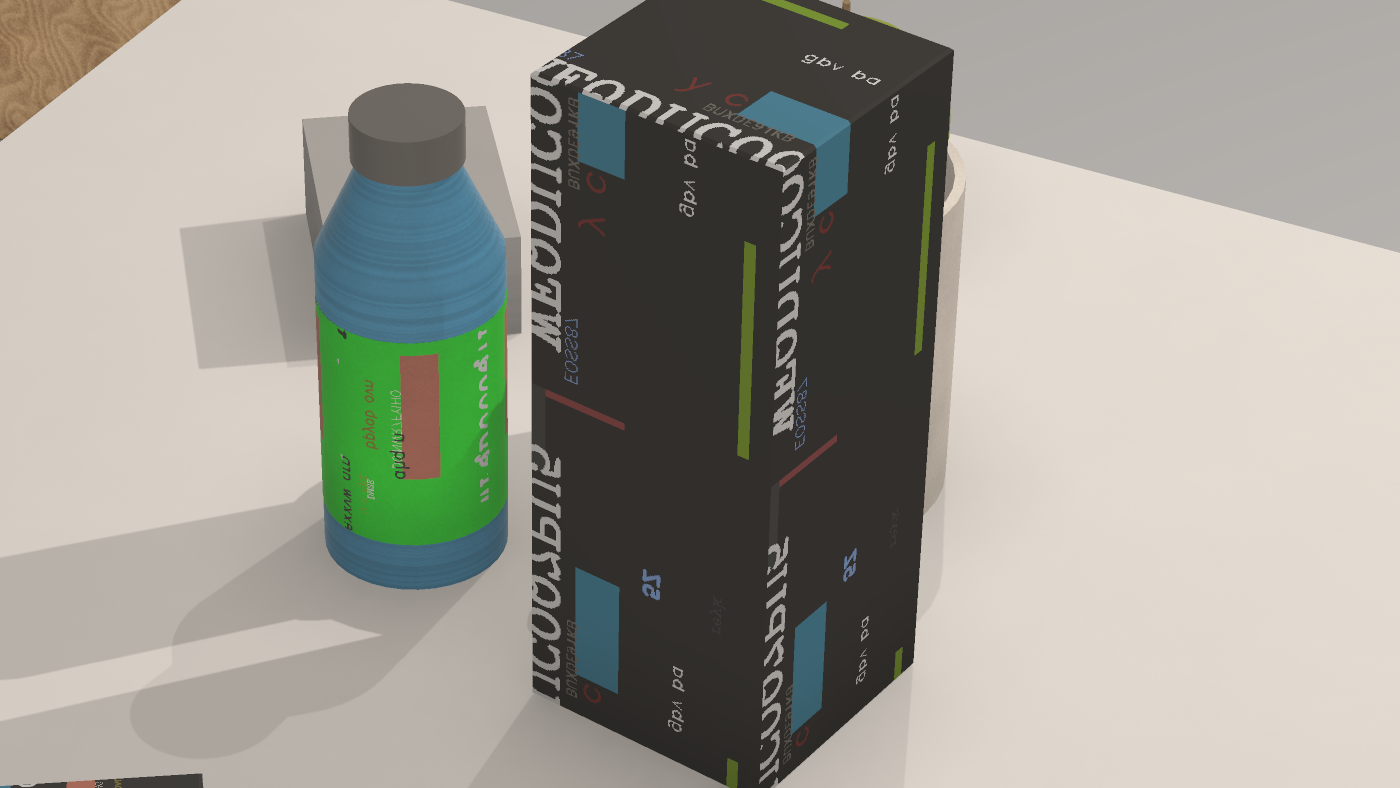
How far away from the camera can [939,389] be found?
1080 mm

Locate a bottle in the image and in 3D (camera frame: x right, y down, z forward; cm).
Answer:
(412, 350), at (-7.4, -1.1, 102.1)

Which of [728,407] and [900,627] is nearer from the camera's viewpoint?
[728,407]

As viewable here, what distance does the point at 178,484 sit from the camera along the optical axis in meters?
1.103

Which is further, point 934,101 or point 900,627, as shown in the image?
point 900,627

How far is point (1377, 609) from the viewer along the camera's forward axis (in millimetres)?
1067

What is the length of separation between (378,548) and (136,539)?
2.82 inches

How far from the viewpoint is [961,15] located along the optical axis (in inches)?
107.37

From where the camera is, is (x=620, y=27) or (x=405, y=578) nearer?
(x=620, y=27)

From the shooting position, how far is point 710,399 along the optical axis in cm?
93.8

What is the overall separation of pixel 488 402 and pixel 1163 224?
0.277 meters

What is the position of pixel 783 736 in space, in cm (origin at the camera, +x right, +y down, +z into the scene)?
(2.1, 8.6, 99.3)

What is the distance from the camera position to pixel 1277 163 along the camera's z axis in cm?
257.2

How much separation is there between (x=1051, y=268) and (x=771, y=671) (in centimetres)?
27.0

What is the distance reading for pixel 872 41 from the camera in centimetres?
93.9

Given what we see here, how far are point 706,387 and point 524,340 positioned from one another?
23.6 cm

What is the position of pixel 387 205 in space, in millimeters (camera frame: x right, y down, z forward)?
(-80, -48, 1009)

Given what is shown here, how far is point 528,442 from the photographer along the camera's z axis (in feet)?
3.685
